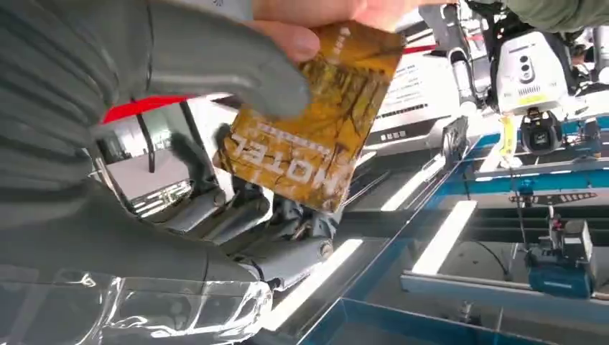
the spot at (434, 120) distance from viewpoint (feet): 19.5
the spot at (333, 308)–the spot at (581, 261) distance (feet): 4.8
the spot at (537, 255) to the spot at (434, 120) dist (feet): 15.3
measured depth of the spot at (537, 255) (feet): 5.5
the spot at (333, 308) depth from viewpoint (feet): 7.4
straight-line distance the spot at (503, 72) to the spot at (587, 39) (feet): 1.0
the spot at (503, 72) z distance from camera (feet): 4.9
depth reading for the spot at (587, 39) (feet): 4.3
